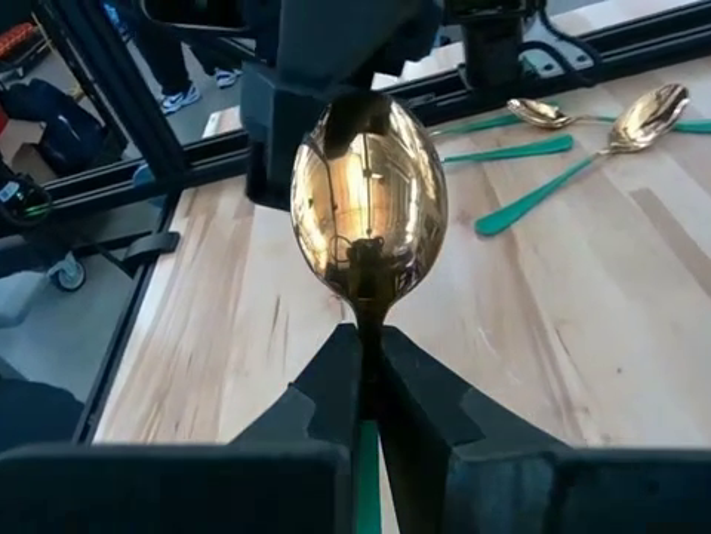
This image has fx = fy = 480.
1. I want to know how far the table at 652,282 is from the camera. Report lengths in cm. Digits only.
30.9
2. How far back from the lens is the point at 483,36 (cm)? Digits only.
45.0
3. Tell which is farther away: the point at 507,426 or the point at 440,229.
point at 440,229
